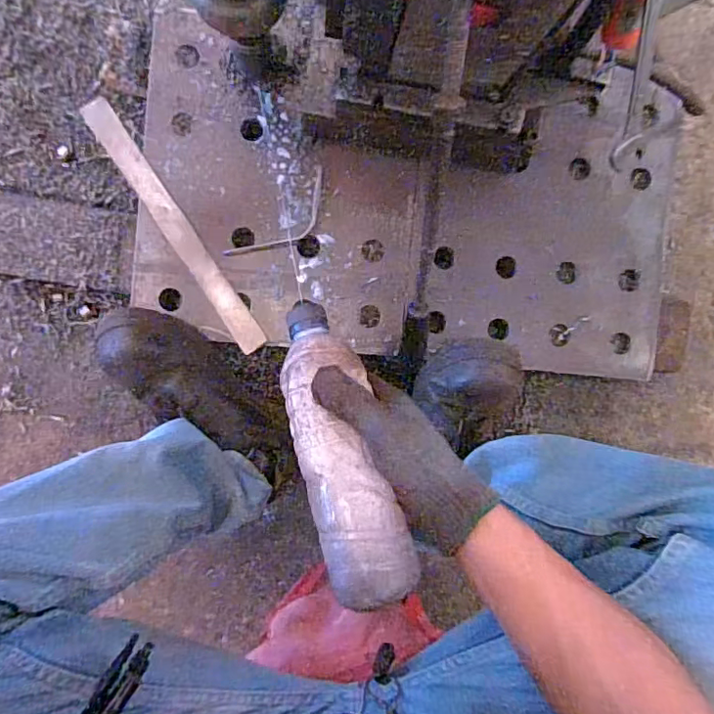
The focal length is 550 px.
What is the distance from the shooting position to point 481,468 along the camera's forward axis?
554mm

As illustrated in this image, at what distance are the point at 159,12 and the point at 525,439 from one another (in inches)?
23.73

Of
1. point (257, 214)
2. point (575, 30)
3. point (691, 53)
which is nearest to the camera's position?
point (575, 30)

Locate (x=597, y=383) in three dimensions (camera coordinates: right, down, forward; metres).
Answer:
(0.324, 0.036, 0.743)

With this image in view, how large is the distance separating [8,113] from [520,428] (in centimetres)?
75.5

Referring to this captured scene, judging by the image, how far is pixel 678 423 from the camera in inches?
29.64

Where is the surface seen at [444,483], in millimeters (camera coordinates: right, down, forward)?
(60, 86, 374)

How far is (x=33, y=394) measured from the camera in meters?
0.691

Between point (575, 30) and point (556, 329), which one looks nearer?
point (575, 30)

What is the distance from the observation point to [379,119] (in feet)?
1.967

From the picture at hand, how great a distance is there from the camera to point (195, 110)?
1.979 ft

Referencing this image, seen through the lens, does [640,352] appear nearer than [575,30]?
No

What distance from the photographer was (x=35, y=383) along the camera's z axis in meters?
0.690

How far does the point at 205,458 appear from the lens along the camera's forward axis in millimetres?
521

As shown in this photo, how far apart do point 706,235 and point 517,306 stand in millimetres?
328

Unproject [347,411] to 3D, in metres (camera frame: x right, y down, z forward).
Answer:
(-0.006, 0.038, 0.384)

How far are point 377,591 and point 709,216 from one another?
2.284ft

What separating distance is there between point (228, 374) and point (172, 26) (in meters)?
0.388

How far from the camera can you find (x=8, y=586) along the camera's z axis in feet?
1.198

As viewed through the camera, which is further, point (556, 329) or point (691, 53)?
point (691, 53)

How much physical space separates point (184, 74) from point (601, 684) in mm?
667

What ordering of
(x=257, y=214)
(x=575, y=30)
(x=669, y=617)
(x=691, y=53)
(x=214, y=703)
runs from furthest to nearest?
(x=691, y=53), (x=257, y=214), (x=575, y=30), (x=214, y=703), (x=669, y=617)

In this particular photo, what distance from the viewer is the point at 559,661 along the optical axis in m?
0.348
